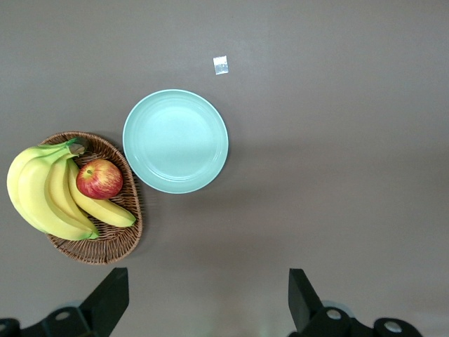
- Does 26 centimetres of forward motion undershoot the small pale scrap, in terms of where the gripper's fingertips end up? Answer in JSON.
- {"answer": true}
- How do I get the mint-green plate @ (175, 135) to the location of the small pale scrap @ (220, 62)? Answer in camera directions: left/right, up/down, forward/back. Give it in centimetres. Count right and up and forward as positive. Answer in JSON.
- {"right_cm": 8.7, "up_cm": 12.8, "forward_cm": -3.1}
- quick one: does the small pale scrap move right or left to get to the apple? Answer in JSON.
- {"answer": "left"}
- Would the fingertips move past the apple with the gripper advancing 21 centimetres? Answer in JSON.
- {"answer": false}
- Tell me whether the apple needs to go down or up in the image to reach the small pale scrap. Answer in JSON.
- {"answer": "up"}
